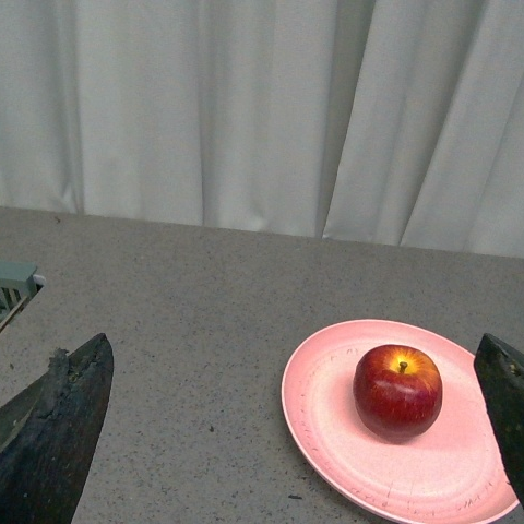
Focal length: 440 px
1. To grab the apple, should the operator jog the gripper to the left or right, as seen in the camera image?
right
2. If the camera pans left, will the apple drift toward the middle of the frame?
no
